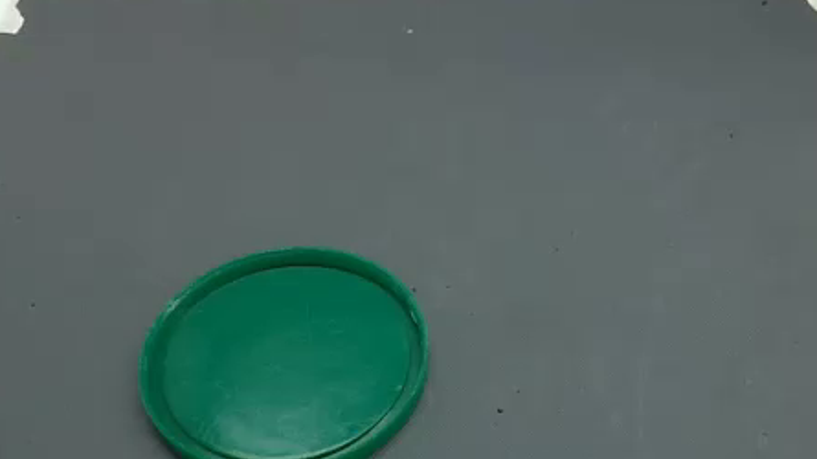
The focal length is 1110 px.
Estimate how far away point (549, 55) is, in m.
0.424
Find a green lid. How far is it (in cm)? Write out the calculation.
Location: (285, 366)
Opposite edges: (140, 366), (426, 366)
Span in the image = 426 - 140 = 286 px
Actual span ≈ 8.4 cm
Distance = focal length * actual span / span in the image = 1110 * 8.4 / 286 = 32.6 cm
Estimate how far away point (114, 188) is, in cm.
39.3
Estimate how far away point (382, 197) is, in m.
0.381
